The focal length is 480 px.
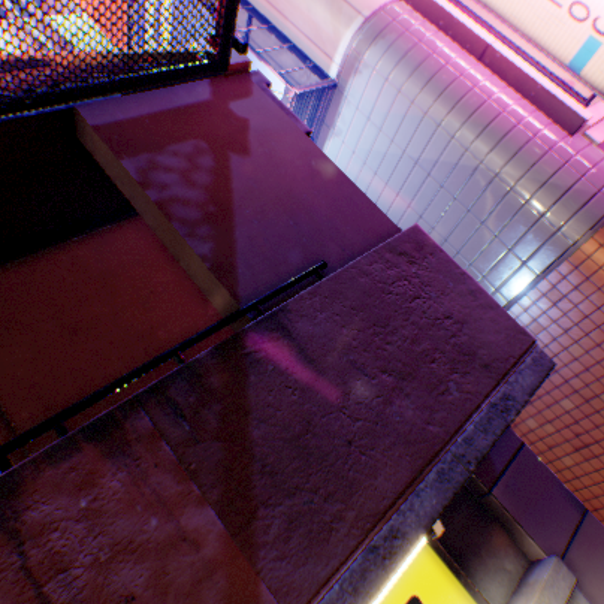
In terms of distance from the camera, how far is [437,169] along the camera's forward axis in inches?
275

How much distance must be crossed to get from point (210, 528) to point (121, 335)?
2060 millimetres

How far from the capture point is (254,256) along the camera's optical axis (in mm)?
2784

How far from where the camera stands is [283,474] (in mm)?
2076

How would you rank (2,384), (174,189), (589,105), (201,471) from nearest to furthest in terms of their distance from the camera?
(201,471) → (174,189) → (2,384) → (589,105)

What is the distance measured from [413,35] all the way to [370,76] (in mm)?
865

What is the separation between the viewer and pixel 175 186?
9.54 ft

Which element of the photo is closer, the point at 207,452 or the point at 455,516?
the point at 207,452

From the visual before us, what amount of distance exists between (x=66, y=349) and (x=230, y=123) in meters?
1.93

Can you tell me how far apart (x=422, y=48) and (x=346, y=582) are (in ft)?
22.8

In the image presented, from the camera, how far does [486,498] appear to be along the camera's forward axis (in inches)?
130

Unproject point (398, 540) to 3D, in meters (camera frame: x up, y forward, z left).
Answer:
(-0.99, 2.07, -0.41)

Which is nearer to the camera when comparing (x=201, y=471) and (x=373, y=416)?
(x=201, y=471)

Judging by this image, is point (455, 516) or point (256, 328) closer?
point (256, 328)

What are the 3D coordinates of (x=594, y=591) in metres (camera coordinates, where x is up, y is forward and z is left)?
(-1.85, 3.09, -1.89)

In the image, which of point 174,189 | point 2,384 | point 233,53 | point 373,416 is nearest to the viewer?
point 373,416

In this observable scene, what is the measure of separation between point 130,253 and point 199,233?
4.84 feet

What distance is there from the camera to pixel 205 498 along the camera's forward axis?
6.43 feet

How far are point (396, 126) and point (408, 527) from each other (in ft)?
20.9

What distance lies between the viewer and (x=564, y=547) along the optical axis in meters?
3.19

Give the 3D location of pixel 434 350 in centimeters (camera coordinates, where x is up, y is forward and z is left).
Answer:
(-26, 260, -73)

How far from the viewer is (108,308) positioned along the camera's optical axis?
3713 millimetres

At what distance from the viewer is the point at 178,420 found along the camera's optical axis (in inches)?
82.1
